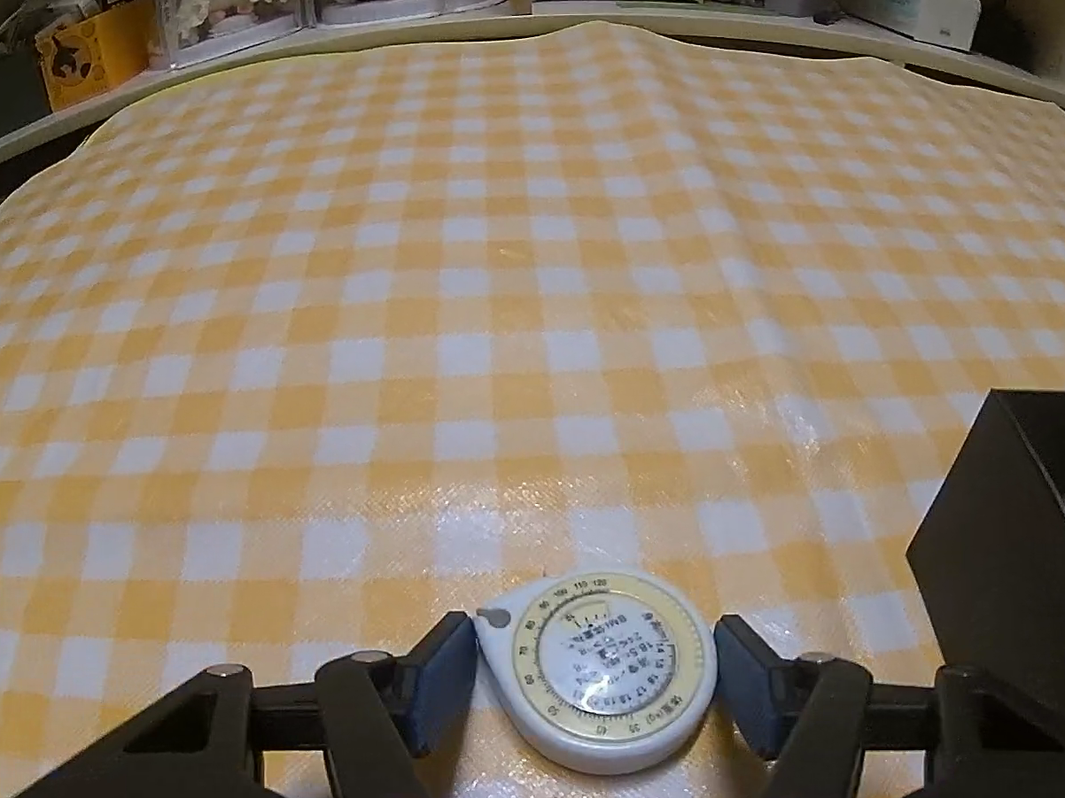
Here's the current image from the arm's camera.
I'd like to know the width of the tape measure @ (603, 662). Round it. 5cm.
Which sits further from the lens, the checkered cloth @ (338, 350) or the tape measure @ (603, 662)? The checkered cloth.
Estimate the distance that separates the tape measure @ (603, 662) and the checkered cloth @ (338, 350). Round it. 15cm.
